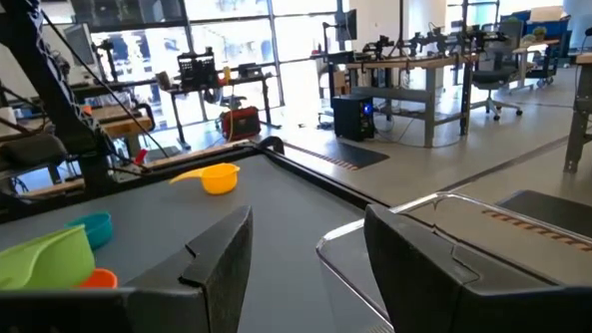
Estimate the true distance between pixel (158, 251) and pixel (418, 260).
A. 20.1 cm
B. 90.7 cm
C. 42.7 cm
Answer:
C.
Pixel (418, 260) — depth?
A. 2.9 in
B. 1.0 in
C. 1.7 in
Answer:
A.
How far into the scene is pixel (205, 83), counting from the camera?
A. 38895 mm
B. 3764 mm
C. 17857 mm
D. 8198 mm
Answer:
B.
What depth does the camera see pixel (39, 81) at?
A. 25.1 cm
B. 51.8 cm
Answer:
B.
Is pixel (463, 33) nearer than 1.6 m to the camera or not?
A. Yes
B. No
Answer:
B.
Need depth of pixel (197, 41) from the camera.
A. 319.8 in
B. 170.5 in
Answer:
B.
